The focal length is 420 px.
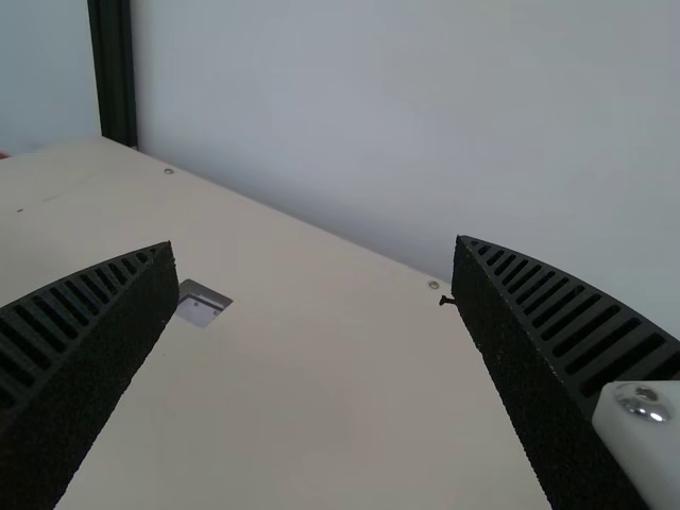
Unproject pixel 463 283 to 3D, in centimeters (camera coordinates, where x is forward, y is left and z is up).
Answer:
(11.8, -3.5, -0.8)

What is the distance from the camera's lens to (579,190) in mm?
493

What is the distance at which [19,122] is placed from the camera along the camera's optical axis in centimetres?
76.8

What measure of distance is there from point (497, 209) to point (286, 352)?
0.326m

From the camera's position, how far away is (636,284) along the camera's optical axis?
51.5 cm

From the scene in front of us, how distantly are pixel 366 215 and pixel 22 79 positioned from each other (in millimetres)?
646

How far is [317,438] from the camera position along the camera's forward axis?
34.5cm

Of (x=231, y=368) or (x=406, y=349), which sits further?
(x=406, y=349)

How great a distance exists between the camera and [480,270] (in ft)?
0.343

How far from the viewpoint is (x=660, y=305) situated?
1.692 ft

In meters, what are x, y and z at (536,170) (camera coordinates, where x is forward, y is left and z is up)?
(0.501, -0.236, 0.101)

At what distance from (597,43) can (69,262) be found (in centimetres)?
60.0

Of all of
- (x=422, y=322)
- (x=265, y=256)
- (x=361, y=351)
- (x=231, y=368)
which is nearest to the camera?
(x=231, y=368)

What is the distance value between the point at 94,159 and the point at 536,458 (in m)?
0.702

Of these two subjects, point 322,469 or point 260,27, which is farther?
point 260,27

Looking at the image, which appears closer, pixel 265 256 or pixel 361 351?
pixel 361 351

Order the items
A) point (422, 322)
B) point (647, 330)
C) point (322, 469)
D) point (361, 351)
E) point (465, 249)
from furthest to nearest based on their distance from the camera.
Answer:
point (422, 322)
point (361, 351)
point (322, 469)
point (465, 249)
point (647, 330)

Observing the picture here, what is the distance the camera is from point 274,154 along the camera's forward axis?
2.055ft

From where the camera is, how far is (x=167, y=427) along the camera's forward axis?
12.86 inches

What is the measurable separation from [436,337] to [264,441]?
0.225 meters

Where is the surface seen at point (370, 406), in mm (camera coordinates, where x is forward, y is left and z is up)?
(380, -27, -138)

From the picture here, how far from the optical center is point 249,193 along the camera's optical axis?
2.205ft

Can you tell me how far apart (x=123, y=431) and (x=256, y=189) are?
42.3 centimetres
